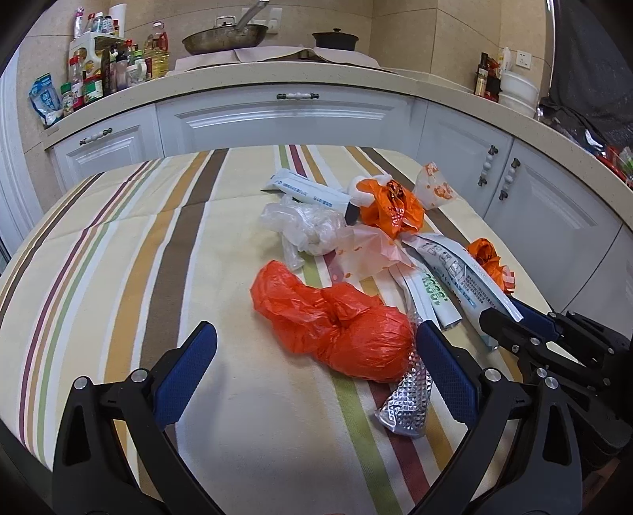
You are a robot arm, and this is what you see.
Grasp planning: width of the big orange bag near (x=361, y=336)? (Unit: centimetres) -> 4.5
i need the depth for the big orange bag near (x=361, y=336)
(Unit: centimetres) -> 10.9
depth from camera for the foil pack near (x=403, y=412)
(Unit: centimetres) -> 10.3
